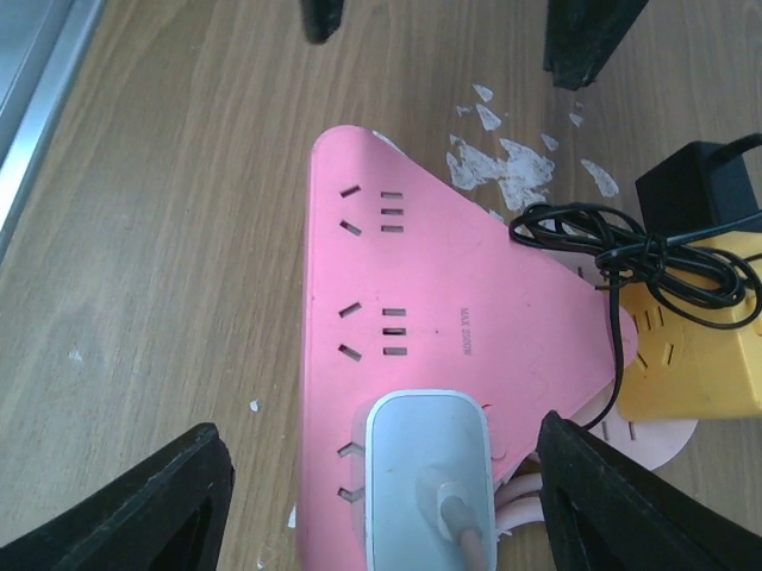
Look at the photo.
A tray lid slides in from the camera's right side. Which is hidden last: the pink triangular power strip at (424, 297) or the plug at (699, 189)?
the pink triangular power strip
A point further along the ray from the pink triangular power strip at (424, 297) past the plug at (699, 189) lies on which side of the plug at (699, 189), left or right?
right
